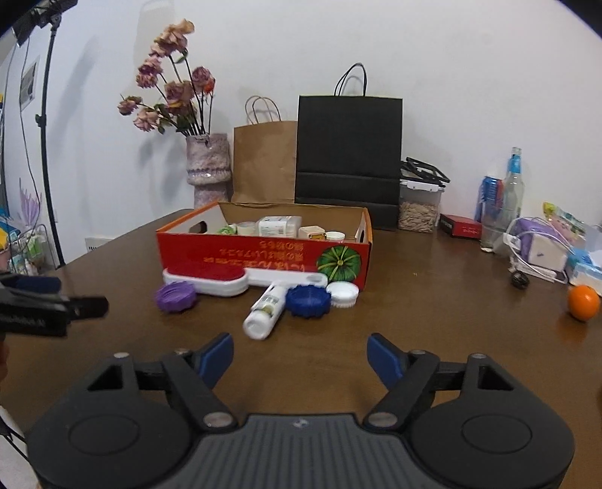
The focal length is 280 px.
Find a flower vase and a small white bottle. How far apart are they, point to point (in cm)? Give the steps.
Flower vase: pixel (207, 151), depth ≈ 69.5 cm
Small white bottle: pixel (266, 311), depth ≈ 28.8 cm
Difference across the image ≈ 43.5 cm
Depth difference = 69.5 - 28.8 = 40.7 cm
Straight-line distance = √(difference across the image² + depth difference²) = √(43.5² + 40.7²) = 59.6 cm
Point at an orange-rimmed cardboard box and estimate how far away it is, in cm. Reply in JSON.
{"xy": [189, 240], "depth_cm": 39.4}
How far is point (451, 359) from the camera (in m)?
0.250
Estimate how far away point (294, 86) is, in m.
0.663
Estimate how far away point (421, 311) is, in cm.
33.4
